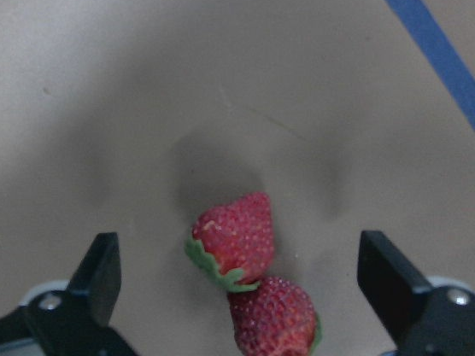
the red strawberry at (231, 241) width (cm) = 3.1
camera depth of the red strawberry at (231, 241) (cm) = 13.1
